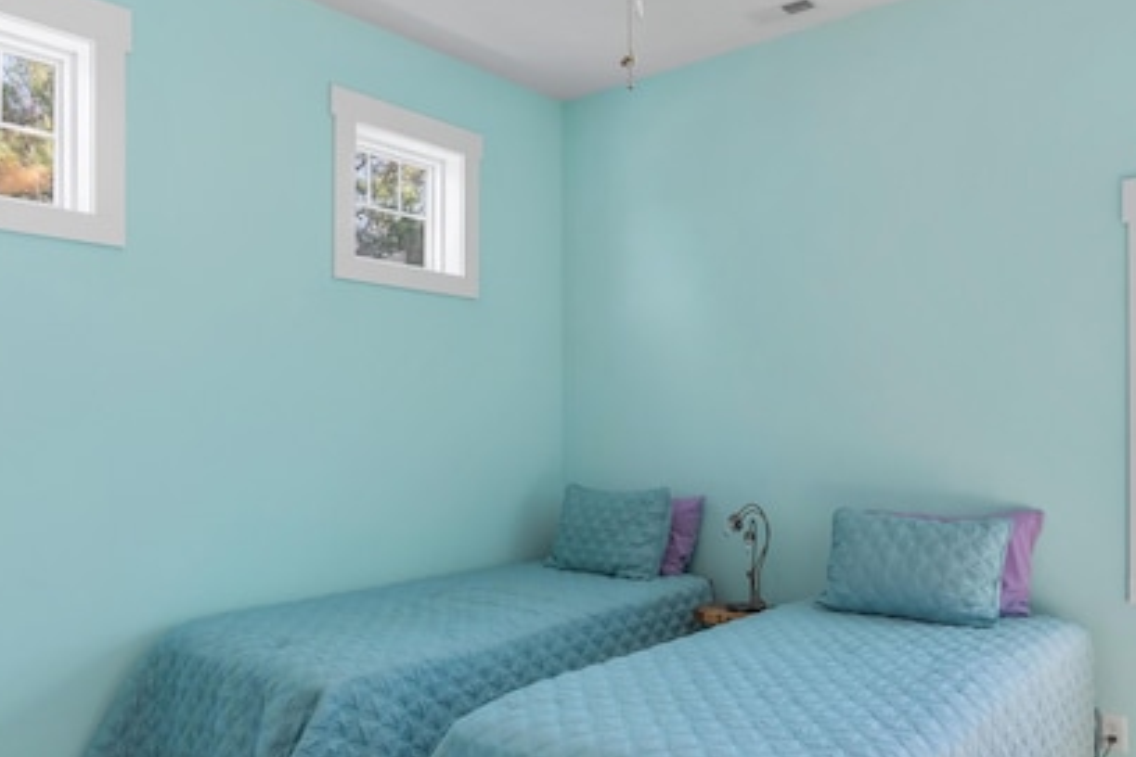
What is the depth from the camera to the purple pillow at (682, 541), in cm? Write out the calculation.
Edges: (690, 496), (677, 575)
Physical size parallel to the image plane ≈ 33.5 cm
Size in pixels = √((690 − 677)² + (575 − 496)²) = 80 px
Focal length ≈ 900 px
Depth = focal length × physical size ÷ size in pixels = 900 × 33.5 ÷ 80 = 376.9 cm
